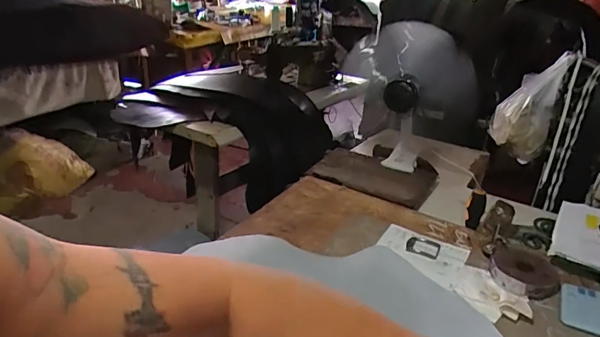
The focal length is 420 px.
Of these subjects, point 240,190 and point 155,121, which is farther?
point 240,190

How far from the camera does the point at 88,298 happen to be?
0.22m

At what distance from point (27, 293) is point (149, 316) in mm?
69

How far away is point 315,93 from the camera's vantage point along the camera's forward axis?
2.19 m

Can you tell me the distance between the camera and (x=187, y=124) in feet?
4.88

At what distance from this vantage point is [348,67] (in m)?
2.27

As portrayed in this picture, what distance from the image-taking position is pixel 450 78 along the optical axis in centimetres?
117.2

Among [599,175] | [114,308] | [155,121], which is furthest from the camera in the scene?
[155,121]

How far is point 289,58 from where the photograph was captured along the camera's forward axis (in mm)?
1957

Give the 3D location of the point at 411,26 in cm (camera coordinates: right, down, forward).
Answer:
(27.0, -34.4, 102.2)

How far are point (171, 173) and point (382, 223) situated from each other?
1919 mm

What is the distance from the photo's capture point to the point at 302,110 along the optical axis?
1.82 meters

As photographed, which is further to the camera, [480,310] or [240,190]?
[240,190]

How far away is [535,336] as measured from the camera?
23.63 inches

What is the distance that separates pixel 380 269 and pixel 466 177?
0.61 meters

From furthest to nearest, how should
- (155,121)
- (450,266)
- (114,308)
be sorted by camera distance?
(155,121) > (450,266) > (114,308)

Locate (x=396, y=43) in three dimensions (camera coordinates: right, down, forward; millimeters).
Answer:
(230, -298, 1008)

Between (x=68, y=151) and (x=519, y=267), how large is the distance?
8.581ft

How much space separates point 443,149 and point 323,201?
0.63 metres

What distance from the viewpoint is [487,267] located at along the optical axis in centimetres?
74.3

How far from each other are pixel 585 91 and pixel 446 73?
0.33 metres

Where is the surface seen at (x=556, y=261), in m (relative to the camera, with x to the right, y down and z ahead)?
(0.458, 0.166, 0.756)

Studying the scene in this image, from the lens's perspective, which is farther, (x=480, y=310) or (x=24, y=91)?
(x=24, y=91)
